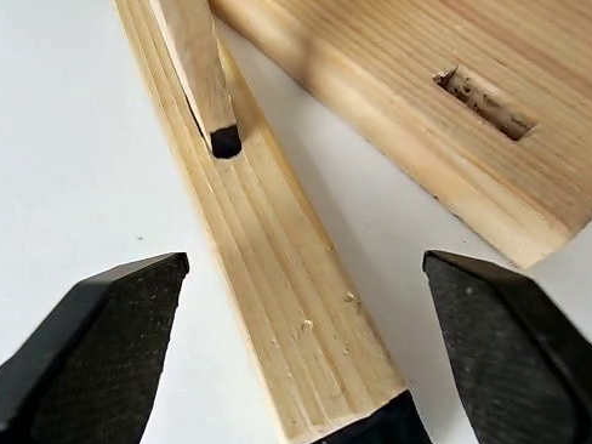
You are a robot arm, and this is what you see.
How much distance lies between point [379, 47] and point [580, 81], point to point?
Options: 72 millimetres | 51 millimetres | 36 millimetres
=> 72 millimetres
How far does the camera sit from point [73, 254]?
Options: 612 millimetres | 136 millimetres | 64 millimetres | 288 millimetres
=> 136 millimetres
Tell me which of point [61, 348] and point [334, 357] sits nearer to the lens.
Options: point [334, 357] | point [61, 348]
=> point [61, 348]
